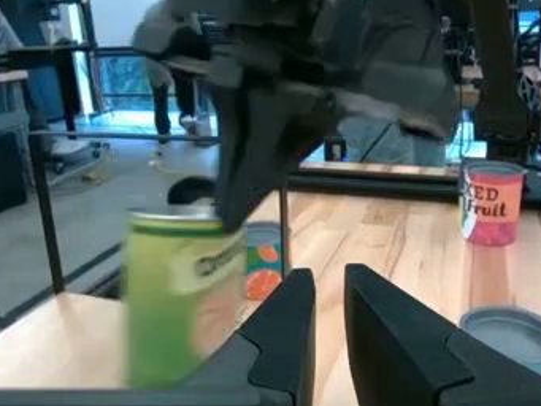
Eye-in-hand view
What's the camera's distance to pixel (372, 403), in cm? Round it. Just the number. 8
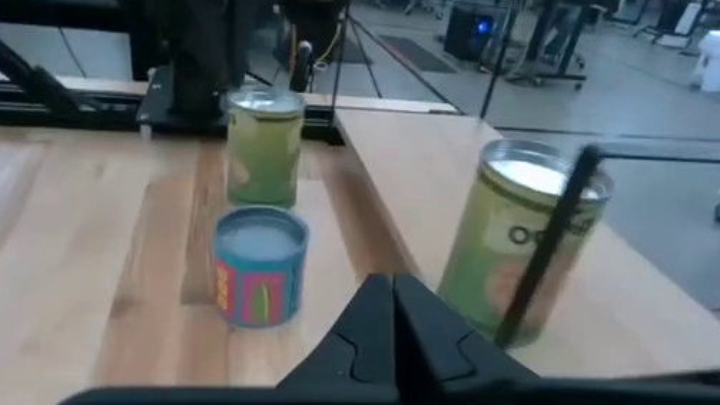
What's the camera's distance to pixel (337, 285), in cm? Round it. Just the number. 36
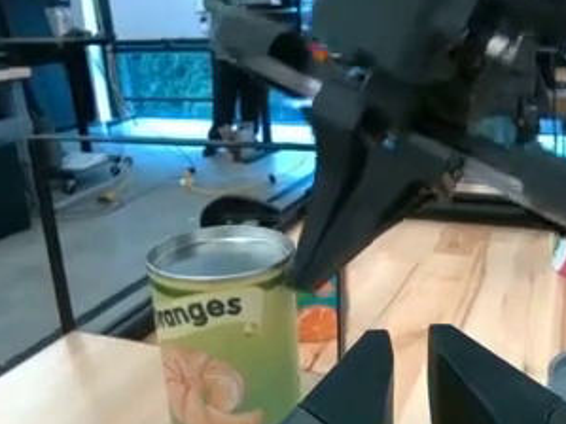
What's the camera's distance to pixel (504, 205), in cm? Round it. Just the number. 75
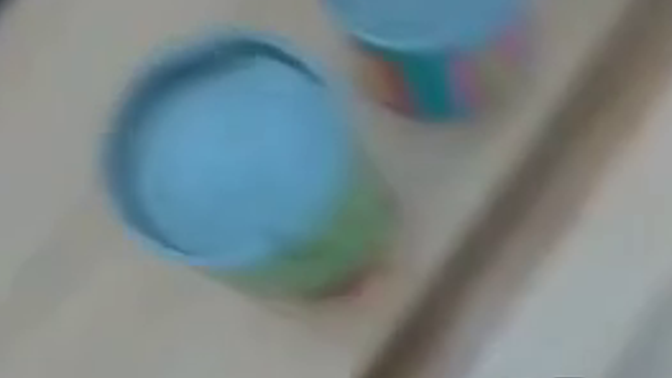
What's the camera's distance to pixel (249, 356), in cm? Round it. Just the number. 28
